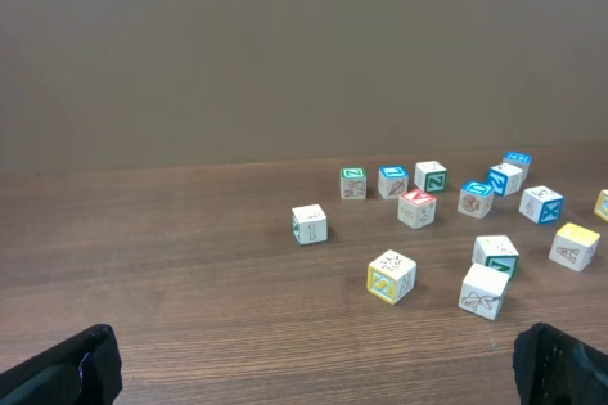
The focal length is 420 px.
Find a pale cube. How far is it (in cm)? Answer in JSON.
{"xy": [576, 241], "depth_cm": 38.0}
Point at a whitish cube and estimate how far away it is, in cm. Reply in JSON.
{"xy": [391, 273], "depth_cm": 34.8}
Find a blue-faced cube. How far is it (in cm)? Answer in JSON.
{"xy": [543, 202], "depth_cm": 44.8}
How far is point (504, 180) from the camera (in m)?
0.51
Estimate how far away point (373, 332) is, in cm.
32.7
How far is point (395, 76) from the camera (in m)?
0.60
